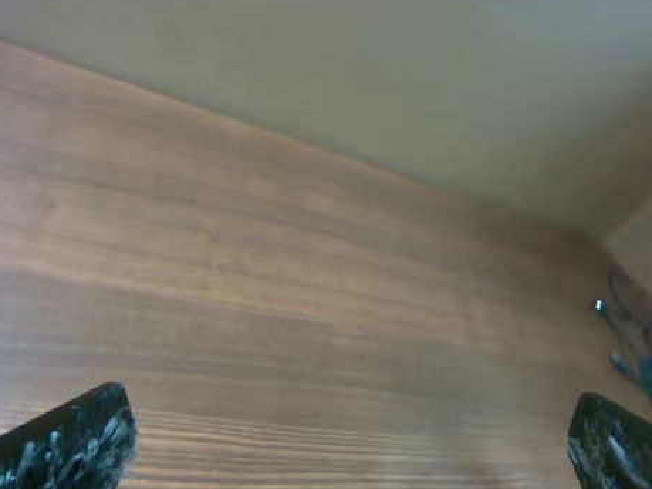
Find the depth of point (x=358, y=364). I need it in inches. 20.2 inches.
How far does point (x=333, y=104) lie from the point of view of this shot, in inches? 30.7 inches.
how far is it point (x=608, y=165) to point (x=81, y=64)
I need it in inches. 39.1 inches.
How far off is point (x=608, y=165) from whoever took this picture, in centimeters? 94.0 centimeters.
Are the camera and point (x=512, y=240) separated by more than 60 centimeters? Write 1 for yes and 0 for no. 1
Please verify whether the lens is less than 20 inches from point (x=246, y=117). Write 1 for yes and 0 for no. 0
